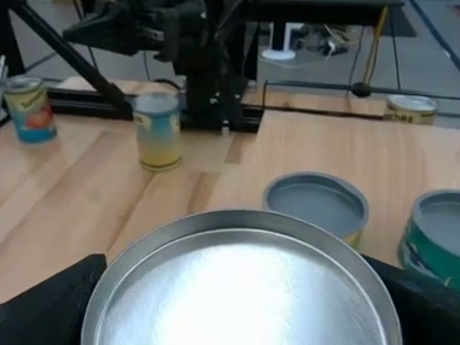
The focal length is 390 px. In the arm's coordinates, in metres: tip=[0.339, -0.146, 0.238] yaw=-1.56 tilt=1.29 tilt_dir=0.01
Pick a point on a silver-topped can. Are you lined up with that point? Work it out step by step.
Silver-topped can: pixel (242, 314)
Going straight down, the gripper lands at: (234, 268)
Error right in the picture ≈ 0.000 m
Error up in the picture ≈ -0.019 m
Picture right, in the arm's axes = (cos(yaw), sin(yaw)) = (cos(-1.56), sin(-1.56)) = (0.011, -1.000)
Picture up, in the arm's axes = (-sin(yaw), cos(yaw)) = (1.000, 0.011)
Move = error right · picture right + error up · picture up = 0.000 · (0.011, -1.000) + (-0.019) · (1.000, 0.011) = (-0.019, 0.000) m
New position = tip + move = (0.339, -0.146) + (-0.019, 0.000) = (0.320, -0.146) m
Distance to move = √((-0.019)² + 0.000²) = 0.019 m
Lined up (within 0.02 m)? 0.019 < 0.02, so yes
